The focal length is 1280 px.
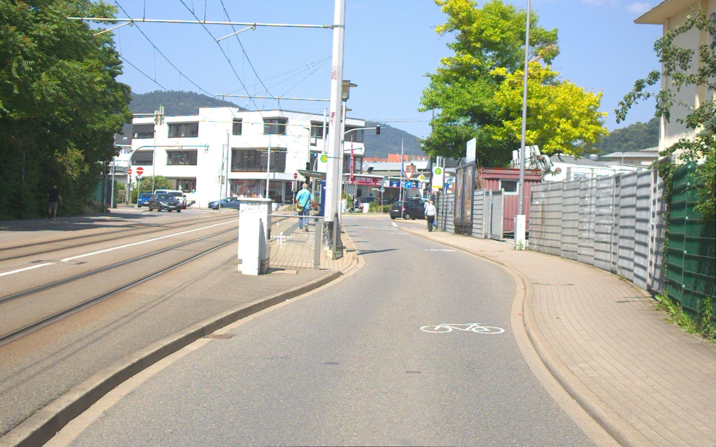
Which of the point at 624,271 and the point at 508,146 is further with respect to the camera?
the point at 508,146

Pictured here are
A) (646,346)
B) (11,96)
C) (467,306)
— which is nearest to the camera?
(646,346)

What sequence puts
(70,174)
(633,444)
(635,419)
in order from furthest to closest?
(70,174)
(635,419)
(633,444)

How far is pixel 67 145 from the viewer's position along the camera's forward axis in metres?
62.2

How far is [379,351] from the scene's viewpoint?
12677mm

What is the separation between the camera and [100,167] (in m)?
69.8

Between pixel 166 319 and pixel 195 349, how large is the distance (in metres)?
1.54

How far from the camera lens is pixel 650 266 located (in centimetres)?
2268

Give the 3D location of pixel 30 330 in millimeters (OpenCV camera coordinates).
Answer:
(-3166, 1085, 12432)

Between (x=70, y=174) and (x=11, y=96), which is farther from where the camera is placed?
(x=70, y=174)

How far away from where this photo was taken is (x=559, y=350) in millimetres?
12500

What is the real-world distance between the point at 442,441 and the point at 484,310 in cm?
969

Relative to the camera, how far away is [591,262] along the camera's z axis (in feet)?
100

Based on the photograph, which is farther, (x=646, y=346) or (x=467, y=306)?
(x=467, y=306)

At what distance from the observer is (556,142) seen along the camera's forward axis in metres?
69.9

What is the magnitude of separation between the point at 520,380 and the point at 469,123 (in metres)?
61.8

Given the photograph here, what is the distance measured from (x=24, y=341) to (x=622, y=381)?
5269 mm

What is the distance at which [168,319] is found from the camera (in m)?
14.2

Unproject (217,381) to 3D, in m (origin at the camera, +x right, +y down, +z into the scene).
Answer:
(-1.13, 1.32, 10.40)

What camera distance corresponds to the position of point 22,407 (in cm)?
813

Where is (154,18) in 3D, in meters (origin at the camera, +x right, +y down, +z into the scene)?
(-5.21, -5.16, 33.11)

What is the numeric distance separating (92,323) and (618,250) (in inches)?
661

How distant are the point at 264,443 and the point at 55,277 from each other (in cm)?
1226
